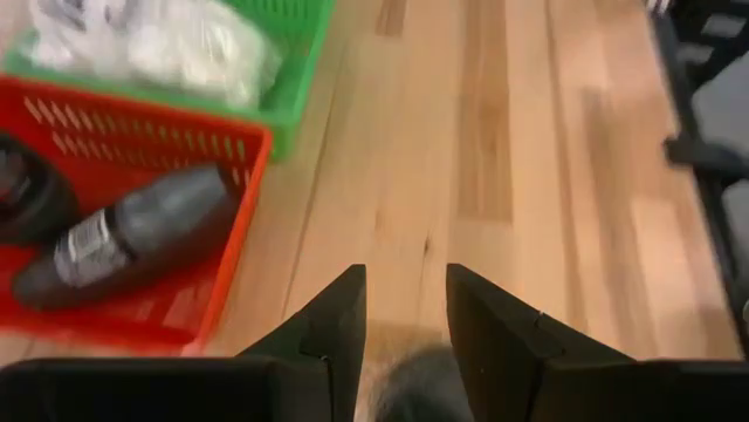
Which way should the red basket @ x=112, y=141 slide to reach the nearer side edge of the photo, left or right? Left
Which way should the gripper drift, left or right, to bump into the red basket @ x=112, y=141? Left
